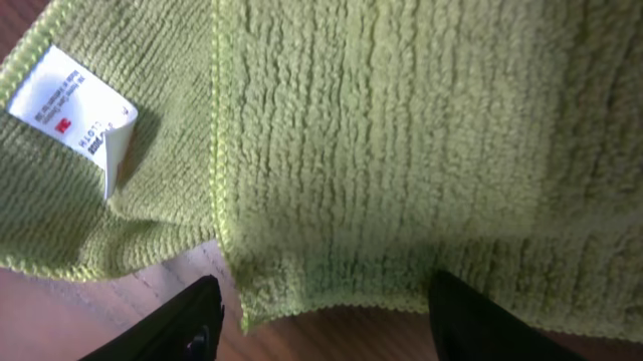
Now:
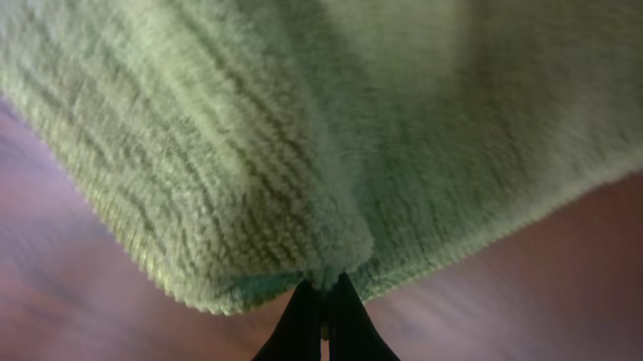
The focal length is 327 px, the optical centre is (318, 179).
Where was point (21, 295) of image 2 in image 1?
out of view
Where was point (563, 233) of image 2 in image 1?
out of view
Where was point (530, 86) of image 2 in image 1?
out of view
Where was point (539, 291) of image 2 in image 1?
out of view
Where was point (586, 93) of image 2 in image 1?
out of view
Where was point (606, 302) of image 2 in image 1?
out of view
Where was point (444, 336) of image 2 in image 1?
out of view
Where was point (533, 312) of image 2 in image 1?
out of view
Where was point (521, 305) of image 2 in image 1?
out of view
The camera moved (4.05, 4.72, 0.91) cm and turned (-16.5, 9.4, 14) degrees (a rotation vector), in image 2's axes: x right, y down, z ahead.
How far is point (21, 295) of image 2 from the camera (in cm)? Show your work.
Same point in image 1: out of view, so can't triangulate
Depth: about 14.3 cm
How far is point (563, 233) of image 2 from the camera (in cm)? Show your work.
Same point in image 1: out of view, so can't triangulate
Depth: about 16.3 cm
